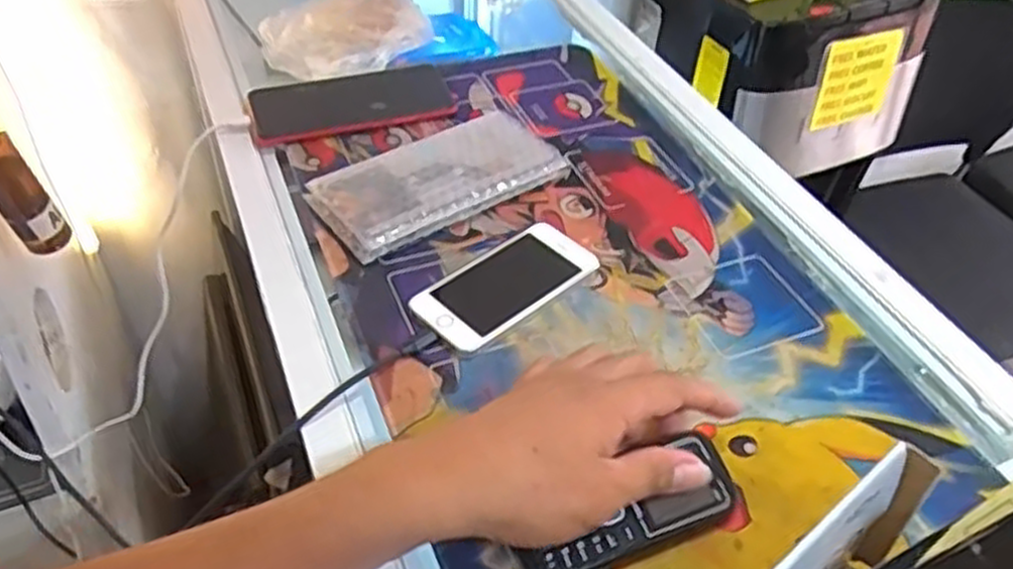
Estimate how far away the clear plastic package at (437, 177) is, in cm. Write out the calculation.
Opposite edges: (332, 231), (540, 137)
Real size across the line of sight ~ 16.4 cm
Size in the image = sqrt((540 - 332)**2 + (231 - 137)**2) = 228 px
Focal length ~ 810 px
Depth = focal length * real size / size in the image = 810 * 16.4 / 228 = 58.3 cm
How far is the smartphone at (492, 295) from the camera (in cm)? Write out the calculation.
Opposite edges: (432, 331), (579, 243)
Real size across the line of sight ~ 10.9 cm
Size in the image = sqrt((579 - 432)**2 + (331 - 243)**2) = 171 px
Depth = focal length * real size / size in the image = 810 * 10.9 / 171 = 51.6 cm
